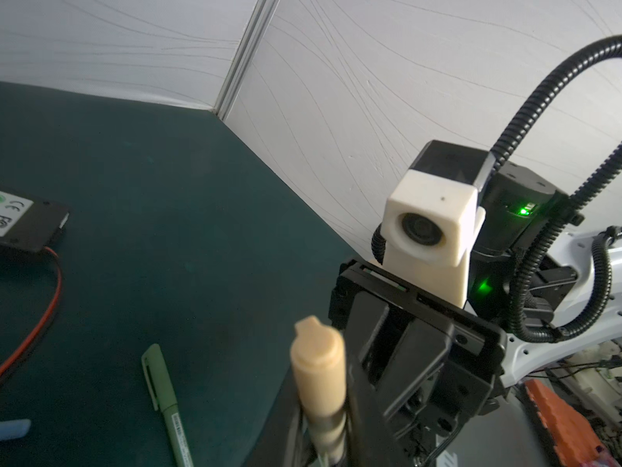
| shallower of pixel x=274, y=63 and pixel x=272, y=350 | pixel x=272, y=350 |
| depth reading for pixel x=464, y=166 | 11 centimetres |
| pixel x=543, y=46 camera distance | 46 centimetres |
